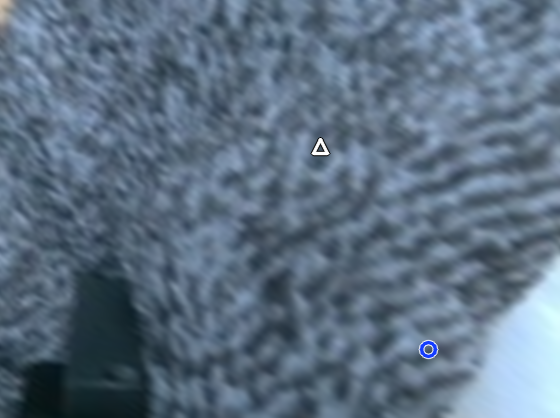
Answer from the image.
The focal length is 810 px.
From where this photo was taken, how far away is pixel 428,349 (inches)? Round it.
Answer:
about 3 inches
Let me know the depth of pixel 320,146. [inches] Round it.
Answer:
about 3 inches
